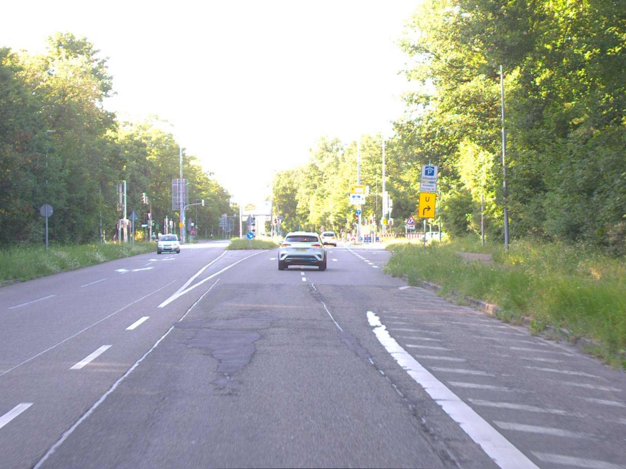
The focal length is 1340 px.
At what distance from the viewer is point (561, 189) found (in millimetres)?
52165

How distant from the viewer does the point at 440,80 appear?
67547 millimetres

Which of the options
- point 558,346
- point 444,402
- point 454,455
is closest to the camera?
point 454,455

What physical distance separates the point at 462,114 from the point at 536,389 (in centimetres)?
5215

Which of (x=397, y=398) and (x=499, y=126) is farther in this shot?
(x=499, y=126)

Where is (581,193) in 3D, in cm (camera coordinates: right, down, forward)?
(886, -136, 4420)

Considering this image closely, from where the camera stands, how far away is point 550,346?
19.2 metres

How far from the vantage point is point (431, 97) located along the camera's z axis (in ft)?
224

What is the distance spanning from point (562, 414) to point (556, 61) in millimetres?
29633

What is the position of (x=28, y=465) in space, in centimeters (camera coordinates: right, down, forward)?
(-188, 152, 888)

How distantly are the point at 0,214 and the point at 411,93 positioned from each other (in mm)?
24212

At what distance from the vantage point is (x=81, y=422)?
10876 mm

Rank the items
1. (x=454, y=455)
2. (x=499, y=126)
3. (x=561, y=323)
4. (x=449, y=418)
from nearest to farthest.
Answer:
(x=454, y=455) < (x=449, y=418) < (x=561, y=323) < (x=499, y=126)

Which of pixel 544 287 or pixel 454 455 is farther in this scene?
pixel 544 287

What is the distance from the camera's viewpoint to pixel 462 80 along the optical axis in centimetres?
6706

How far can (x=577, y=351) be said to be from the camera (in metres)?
18.6

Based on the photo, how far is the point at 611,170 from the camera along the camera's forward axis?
140ft

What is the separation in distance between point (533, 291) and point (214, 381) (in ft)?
36.0

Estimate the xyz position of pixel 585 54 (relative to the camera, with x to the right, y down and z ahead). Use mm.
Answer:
(7202, -4724, 35479)

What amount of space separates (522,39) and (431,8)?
34847 mm

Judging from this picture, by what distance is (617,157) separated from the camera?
43.4 meters

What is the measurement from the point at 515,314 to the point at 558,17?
54.9 feet

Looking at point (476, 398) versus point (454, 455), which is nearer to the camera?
point (454, 455)
